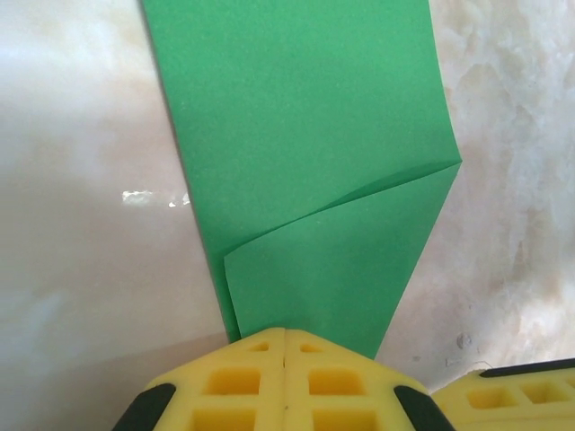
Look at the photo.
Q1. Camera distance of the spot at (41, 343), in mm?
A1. The camera is 66 millimeters from the spot at (41, 343).

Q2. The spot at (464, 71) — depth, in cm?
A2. I'd estimate 13.7 centimeters.

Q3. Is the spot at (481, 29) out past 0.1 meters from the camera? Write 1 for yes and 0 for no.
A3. 1

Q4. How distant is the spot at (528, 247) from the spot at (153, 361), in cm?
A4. Close to 18.2 centimeters.

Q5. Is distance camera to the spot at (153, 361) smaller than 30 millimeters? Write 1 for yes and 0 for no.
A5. 0

